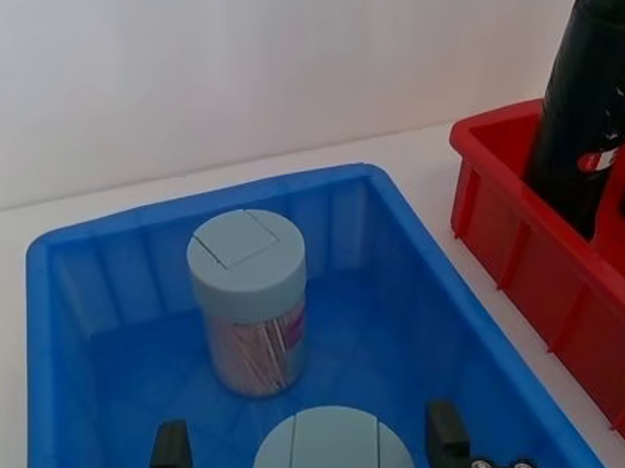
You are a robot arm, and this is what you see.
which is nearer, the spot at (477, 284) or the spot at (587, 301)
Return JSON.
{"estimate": "spot at (587, 301)"}
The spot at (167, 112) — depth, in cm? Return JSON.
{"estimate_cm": 37.4}
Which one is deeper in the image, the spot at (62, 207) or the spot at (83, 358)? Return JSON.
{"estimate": "spot at (62, 207)"}
